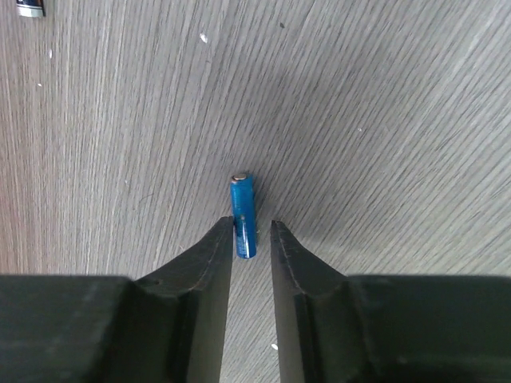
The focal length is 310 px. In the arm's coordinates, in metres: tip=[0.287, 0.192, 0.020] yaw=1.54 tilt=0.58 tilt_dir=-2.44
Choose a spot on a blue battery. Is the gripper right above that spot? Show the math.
Blue battery: pixel (242, 193)
Where the gripper would land: (250, 228)
Error right in the picture ≈ -0.004 m
Error up in the picture ≈ 0.020 m
Picture right, in the arm's axes = (cos(yaw), sin(yaw)) = (cos(1.54), sin(1.54)) = (0.031, 1.000)
Picture up, in the arm's axes = (-sin(yaw), cos(yaw)) = (-1.000, 0.031)
Move = error right · picture right + error up · picture up = -0.004 · (0.031, 1.000) + 0.020 · (-1.000, 0.031) = (-0.020, -0.003) m
Target = tip + move = (0.287, 0.192) + (-0.020, -0.003) = (0.267, 0.189) m
Length of the move = √((-0.020)² + (-0.003)²) = 0.02022 m
Lined up (within 0.02 m)? 0.02022 ≥ 0.02, so no
